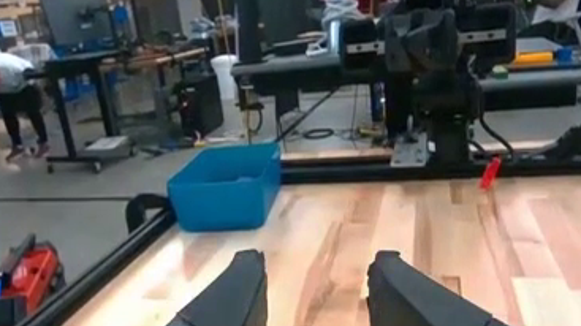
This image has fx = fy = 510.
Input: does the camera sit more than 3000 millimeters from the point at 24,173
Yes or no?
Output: yes
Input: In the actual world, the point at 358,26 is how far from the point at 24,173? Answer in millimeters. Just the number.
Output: 4724
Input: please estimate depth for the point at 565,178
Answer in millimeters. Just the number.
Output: 688
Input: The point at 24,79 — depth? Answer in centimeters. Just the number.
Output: 434.2
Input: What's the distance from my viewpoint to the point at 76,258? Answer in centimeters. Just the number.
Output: 270.3
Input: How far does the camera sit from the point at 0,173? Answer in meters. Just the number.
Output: 4.705
